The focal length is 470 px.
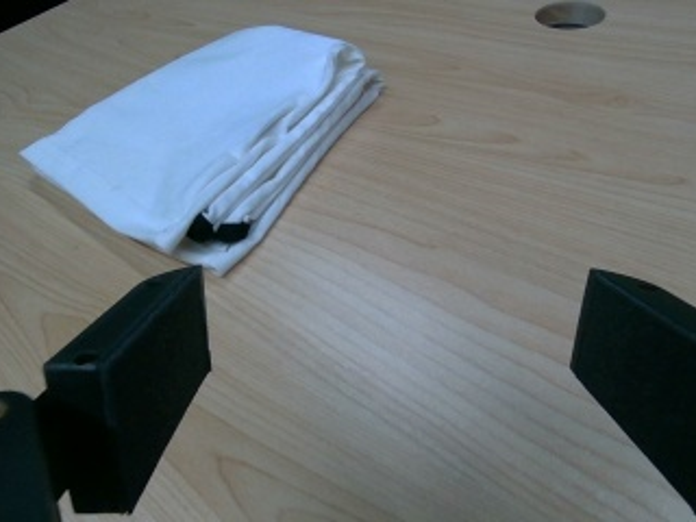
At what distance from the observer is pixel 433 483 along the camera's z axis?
15.8 cm

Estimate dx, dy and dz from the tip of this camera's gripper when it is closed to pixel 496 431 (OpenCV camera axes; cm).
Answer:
(4.4, 5.4, 5.3)

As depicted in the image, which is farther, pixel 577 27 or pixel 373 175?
pixel 577 27

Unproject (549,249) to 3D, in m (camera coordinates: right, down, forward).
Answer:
(0.091, -0.005, 0.215)

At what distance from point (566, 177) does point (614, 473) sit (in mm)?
147

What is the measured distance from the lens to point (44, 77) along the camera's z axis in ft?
1.401

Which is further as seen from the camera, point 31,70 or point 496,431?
point 31,70

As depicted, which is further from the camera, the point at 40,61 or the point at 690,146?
the point at 40,61

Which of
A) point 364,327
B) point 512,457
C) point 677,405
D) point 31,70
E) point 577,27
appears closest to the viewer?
point 677,405

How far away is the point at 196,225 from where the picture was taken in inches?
9.01

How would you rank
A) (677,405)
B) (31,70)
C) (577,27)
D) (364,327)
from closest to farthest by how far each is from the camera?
(677,405) < (364,327) < (577,27) < (31,70)

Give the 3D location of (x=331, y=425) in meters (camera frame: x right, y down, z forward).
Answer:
(-0.006, 0.061, 0.176)

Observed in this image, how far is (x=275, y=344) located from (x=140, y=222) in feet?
0.337

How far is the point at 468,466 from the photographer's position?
0.523 feet

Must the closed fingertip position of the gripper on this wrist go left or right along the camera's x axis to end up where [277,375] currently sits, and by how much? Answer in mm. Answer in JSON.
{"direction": "left", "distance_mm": 37}

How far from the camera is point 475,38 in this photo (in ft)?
1.172

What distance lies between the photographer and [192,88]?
316 mm

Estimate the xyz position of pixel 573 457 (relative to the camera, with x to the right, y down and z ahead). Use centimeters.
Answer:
(7.5, 6.5, 15.6)

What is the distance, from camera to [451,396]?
0.578 ft

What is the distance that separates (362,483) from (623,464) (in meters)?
0.086

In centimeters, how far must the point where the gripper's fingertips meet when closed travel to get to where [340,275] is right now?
11.1

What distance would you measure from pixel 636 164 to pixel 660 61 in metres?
0.108

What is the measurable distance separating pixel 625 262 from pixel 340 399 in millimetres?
135

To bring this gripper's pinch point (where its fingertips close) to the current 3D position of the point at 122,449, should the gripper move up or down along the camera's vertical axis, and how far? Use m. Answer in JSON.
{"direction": "down", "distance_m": 0.020}

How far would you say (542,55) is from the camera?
326mm

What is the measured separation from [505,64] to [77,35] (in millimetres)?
431

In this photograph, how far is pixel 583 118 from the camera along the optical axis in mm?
274
